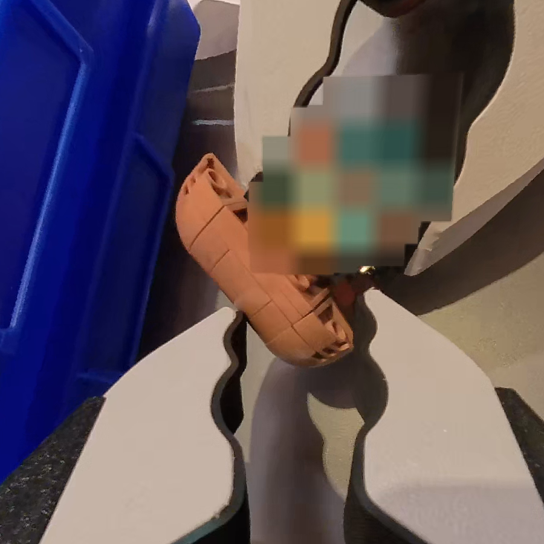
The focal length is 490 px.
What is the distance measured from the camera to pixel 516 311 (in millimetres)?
155

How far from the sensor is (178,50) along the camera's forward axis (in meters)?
0.189

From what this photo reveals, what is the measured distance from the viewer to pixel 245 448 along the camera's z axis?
0.166 m

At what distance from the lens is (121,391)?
0.093 metres

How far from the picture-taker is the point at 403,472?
0.235 ft

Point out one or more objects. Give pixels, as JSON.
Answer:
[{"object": "curved brown plate", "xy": [259, 284]}]

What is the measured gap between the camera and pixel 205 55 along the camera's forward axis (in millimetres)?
231

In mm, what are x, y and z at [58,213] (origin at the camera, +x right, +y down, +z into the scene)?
(-54, -13, 134)

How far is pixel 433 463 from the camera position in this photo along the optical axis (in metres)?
0.073

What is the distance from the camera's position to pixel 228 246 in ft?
0.399
